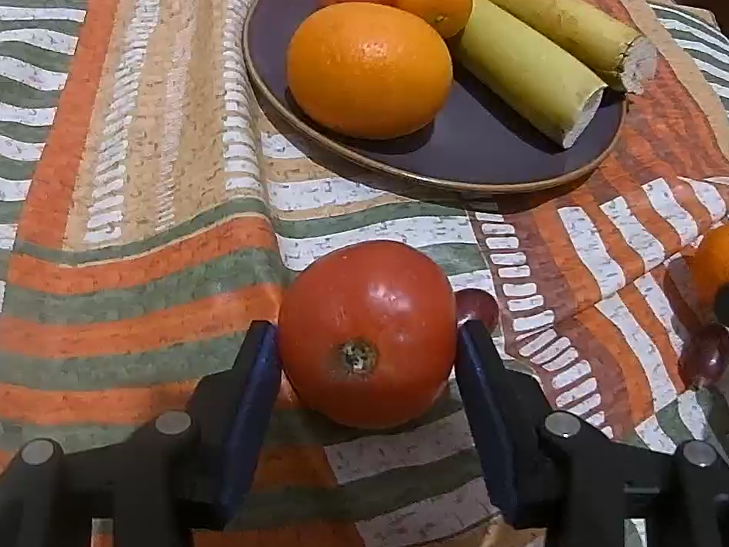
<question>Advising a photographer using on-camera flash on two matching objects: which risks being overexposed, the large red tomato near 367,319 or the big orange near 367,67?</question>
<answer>The large red tomato.</answer>
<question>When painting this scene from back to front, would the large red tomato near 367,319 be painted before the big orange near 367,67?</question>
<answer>No.</answer>
